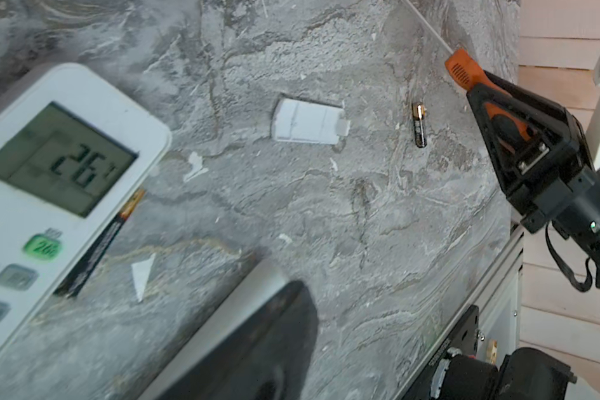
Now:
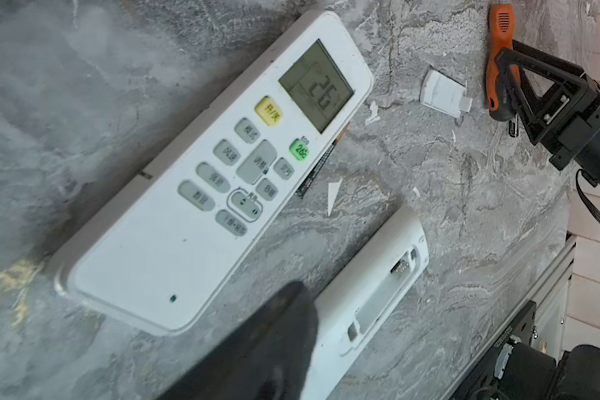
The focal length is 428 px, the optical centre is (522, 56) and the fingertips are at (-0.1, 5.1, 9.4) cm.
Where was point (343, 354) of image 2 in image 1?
out of view
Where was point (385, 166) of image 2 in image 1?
[227, 222]
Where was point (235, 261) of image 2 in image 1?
out of view
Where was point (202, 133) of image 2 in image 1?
out of view
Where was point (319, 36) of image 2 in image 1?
[52, 98]
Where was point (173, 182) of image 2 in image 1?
out of view
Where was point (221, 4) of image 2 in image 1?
out of view
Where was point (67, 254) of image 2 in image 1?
out of view
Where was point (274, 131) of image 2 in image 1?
out of view
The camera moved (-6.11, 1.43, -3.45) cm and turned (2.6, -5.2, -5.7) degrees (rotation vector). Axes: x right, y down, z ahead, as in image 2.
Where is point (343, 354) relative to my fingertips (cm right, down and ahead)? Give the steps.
Same point in image 1: out of view, so can't triangulate
Depth: about 24.7 cm
Right of the camera: about -10.3 cm
Down from the camera: about 16.1 cm
Offset = (right, down, depth) - fingertips = (-10.3, 16.1, 24.7) - (-0.1, 5.1, 9.4) = (-10.2, 11.0, 15.3) cm
Would closing now pinch that exact spot? no
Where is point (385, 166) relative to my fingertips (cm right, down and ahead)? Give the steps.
Same point in image 1: (227, 222)
Lens distortion: small
Corrected for the turn = (227, 222) rotated by (-2.6, 5.2, 5.7) degrees = (262, 207)
Disparity in x = 262 - 385 = -123 px
Pixels from centre = 262 - 522 = -260 px
Depth = (focal length * move right - pixels from centre * move ahead) / disparity = (428 * (-6.11) - (-260) * (-3.45)) / (-123) = (-2615.08 - 897) / (-123) = -3512.08 / (-123) = 28.6 cm
Right of the camera: about -9.2 cm
Down from the camera: about 6.9 cm
Offset = (right, down, depth) - fingertips = (-9.2, 6.9, 28.6) - (-0.1, 5.1, 9.4) = (-9.1, 1.8, 19.2) cm
Would closing now pinch that exact spot? no
